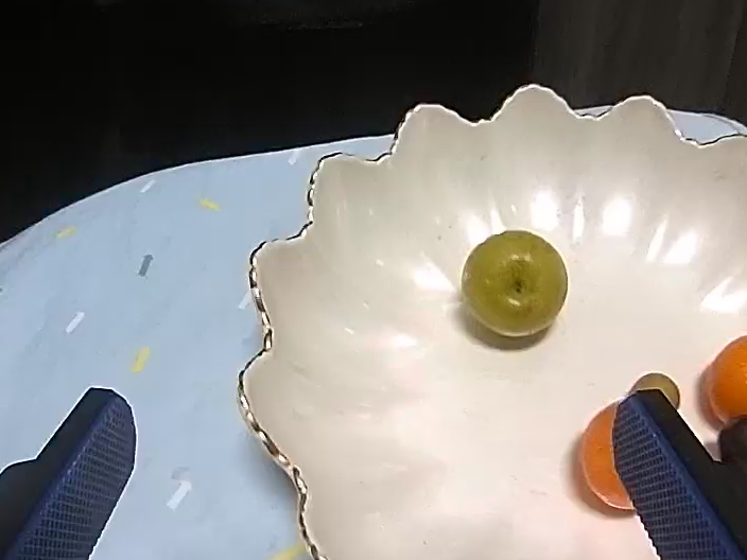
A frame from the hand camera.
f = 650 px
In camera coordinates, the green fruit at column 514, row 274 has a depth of 27.9 centimetres.
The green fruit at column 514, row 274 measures 4.7 centimetres across.
